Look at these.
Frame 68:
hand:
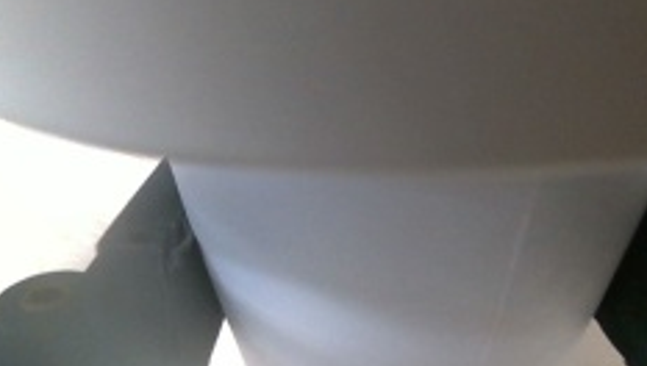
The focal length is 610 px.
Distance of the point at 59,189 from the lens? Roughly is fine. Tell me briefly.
Roughly 32 centimeters.
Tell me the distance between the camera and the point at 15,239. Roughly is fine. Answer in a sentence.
It's roughly 29 centimeters from the lens.
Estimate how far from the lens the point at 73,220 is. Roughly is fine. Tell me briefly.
30 centimeters.
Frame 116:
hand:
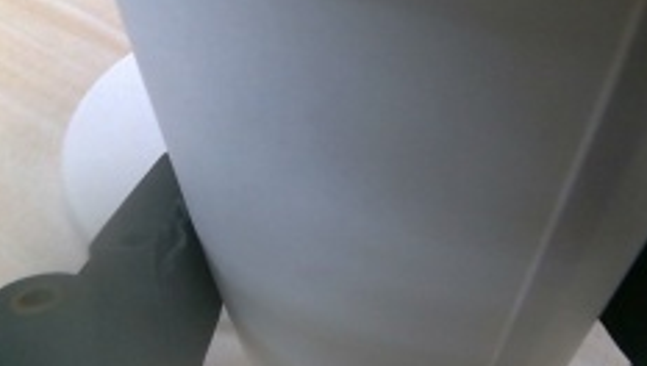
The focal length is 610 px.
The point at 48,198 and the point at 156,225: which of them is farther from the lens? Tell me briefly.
The point at 48,198.
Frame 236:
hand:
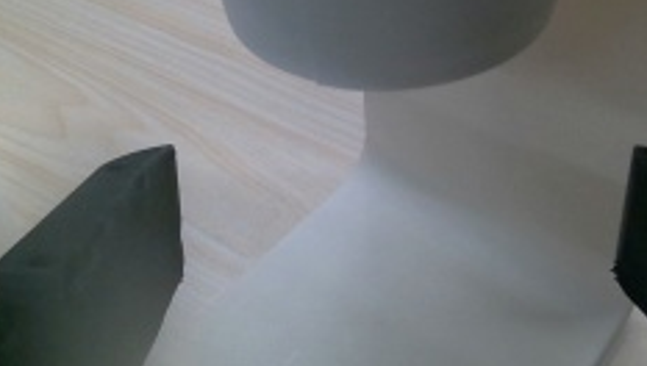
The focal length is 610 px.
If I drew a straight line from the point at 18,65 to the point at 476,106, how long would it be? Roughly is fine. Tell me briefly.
26 centimeters
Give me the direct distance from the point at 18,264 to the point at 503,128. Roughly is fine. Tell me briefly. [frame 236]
Just about 15 centimeters.
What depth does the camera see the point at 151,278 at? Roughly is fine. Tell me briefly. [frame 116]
Somewhere near 7 centimeters.
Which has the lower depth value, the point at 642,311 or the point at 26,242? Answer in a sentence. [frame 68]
The nearer one is the point at 642,311.
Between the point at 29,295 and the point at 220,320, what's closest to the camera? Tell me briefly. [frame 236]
Should be the point at 29,295.
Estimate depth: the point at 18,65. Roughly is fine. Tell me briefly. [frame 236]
Maybe 32 centimeters.
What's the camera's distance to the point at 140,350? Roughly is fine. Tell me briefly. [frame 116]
Looks like 7 centimeters.
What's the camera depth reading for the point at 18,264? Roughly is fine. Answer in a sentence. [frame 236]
I'd say 7 centimeters.
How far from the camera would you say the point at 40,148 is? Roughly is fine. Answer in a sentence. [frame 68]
The depth is 36 centimeters.
